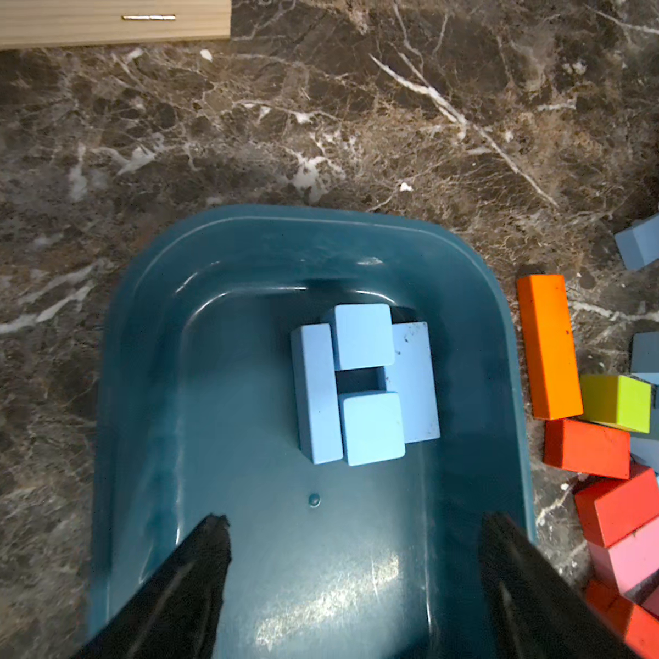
find the forward offset of the blue brick at (407, 378) from the fingertips along the approach axis
105 millimeters
Should the hand be moved left or right to match up with the blue brick at (407, 378)?
right
For the fingers to point straight at the dark teal oval plastic tray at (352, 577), how much horizontal and vertical travel is needed?
right 2 millimeters and down 113 millimeters
Is the narrow light blue block at (311, 339) leftwards compared to the claw? Answer yes or no.
yes
I'd like the distance from the camera to the dark teal oval plastic tray.
194 millimeters
How far in the gripper's pointing direction does the narrow light blue block at (311, 339) lie beyond the fingertips?
90 millimeters
